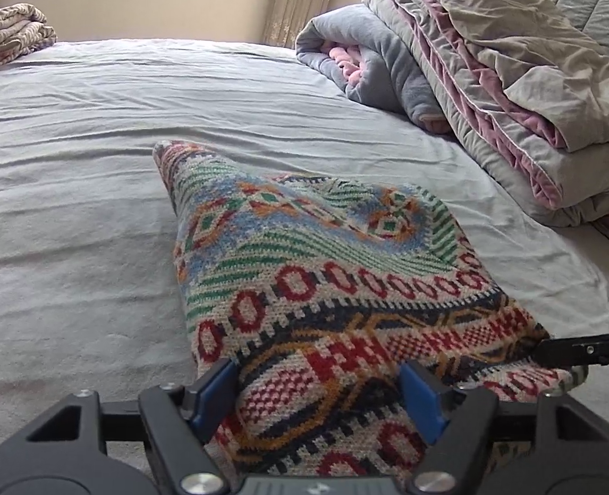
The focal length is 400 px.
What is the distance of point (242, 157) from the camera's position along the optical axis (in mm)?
445

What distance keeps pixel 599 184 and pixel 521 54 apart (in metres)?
0.259

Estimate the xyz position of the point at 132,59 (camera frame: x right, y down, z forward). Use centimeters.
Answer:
(-39.6, -43.6, 77.6)

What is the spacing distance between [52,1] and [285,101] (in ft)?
6.091

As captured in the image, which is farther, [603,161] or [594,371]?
[603,161]

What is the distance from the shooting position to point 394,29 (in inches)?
33.00

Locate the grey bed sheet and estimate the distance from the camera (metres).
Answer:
[31, 236], 0.255 metres

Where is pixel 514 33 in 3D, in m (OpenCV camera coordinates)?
(0.388, -0.412, 0.590)

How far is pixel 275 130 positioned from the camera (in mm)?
552

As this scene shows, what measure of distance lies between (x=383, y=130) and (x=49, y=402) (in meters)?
0.640

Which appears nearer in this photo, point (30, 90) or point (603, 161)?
point (603, 161)

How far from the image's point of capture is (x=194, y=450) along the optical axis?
0.069 meters

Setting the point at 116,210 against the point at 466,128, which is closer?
the point at 116,210

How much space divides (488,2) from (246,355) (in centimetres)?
79.7

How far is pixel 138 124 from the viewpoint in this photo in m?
0.463

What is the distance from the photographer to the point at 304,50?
3.674 ft

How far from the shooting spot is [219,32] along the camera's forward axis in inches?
78.97

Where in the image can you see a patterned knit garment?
(323, 289)

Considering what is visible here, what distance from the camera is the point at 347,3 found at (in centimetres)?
196.1
